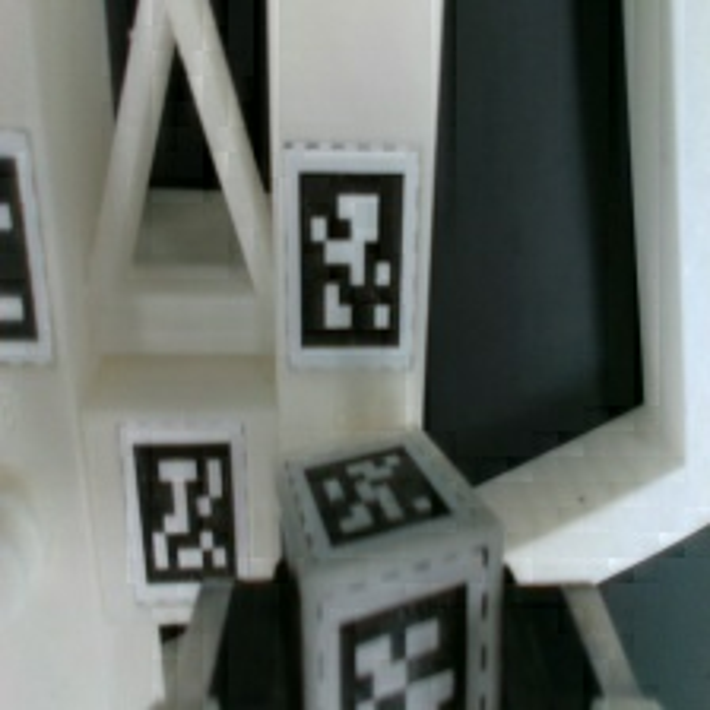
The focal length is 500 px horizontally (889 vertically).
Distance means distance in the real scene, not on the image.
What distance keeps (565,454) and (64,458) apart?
0.644 ft

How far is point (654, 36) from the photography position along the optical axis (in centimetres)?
17.1

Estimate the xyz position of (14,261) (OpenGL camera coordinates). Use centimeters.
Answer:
(-6.1, 0.9, -8.9)

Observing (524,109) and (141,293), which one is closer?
(141,293)

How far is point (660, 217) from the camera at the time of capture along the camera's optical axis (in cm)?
18.5

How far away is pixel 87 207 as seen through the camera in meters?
0.099

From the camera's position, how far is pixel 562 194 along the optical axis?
201 millimetres

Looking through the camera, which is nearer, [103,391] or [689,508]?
[103,391]

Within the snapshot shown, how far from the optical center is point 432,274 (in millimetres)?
205

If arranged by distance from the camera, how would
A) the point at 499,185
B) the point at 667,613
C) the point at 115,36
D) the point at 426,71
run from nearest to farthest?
the point at 426,71 < the point at 115,36 < the point at 499,185 < the point at 667,613

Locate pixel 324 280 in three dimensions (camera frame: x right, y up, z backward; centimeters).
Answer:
(-0.7, 0.7, -9.4)

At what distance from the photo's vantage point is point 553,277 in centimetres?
20.9

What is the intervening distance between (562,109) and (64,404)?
176mm

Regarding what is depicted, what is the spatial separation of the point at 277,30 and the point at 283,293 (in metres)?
0.026

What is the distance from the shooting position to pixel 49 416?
0.096 metres

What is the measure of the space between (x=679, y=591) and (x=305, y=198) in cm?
24.9

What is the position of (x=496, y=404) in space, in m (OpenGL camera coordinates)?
(0.060, -0.014, -0.221)

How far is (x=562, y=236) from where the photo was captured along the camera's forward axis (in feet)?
0.674

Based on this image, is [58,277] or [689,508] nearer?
[58,277]

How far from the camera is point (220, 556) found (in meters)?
0.106

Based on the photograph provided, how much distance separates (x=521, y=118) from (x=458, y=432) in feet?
0.259

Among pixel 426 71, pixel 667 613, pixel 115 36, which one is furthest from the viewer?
pixel 667 613
